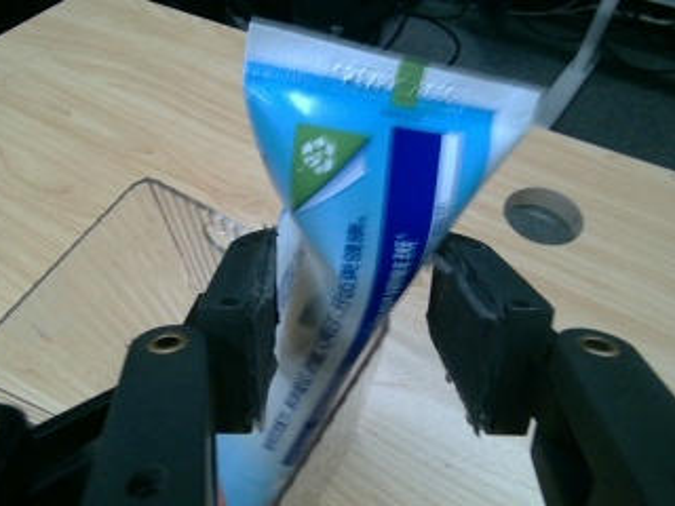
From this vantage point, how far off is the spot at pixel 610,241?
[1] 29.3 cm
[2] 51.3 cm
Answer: [1] 29.3 cm
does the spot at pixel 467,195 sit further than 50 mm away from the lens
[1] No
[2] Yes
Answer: [2] Yes
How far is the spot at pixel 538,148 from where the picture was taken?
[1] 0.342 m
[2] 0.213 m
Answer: [1] 0.342 m
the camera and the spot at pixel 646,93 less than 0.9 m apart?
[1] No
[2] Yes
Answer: [1] No
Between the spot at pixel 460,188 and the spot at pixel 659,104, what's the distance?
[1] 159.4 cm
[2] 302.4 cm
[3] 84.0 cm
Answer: [1] 159.4 cm
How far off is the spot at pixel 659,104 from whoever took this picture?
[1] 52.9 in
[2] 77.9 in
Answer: [1] 52.9 in
